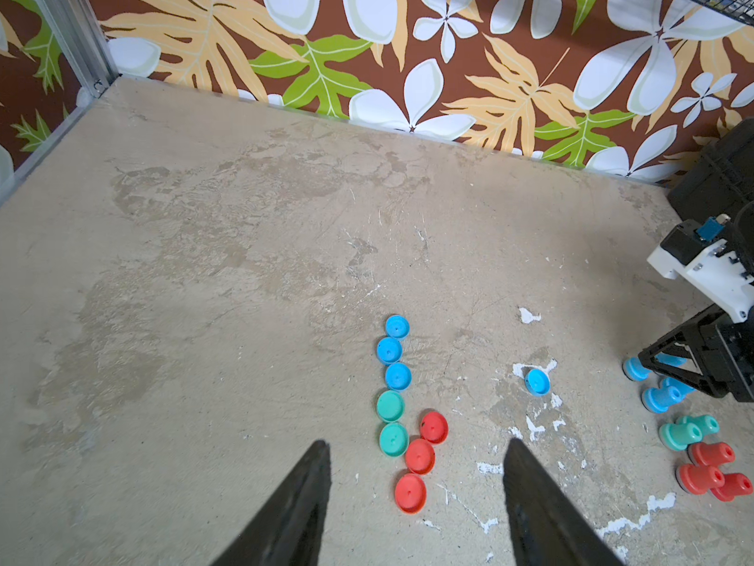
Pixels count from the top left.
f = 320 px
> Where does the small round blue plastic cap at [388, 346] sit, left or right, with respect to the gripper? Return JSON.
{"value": "left"}
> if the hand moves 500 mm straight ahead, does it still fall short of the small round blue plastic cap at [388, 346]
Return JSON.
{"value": false}
